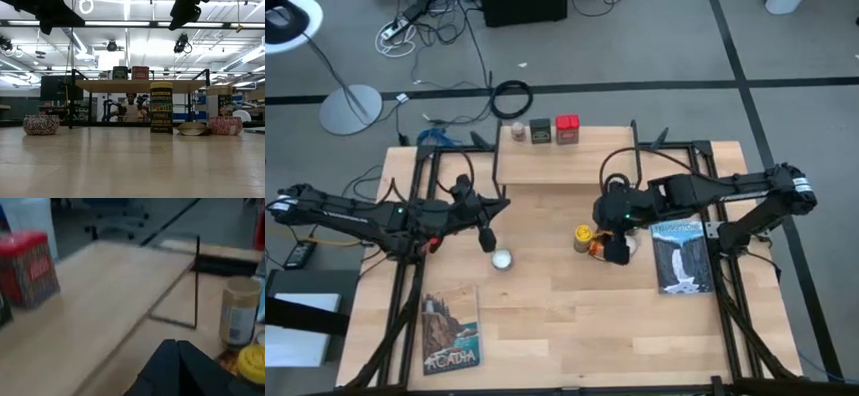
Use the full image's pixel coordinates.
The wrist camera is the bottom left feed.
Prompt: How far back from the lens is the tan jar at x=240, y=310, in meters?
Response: About 0.428 m

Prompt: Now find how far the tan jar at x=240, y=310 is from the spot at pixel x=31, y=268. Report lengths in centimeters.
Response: About 29.7 cm

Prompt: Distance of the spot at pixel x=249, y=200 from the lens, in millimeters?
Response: About 4024 mm

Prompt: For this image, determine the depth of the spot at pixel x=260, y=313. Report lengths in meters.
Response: About 0.542 m

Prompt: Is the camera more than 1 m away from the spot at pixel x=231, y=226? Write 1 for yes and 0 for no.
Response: 1

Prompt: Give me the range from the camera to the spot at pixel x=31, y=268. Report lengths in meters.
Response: About 0.348 m

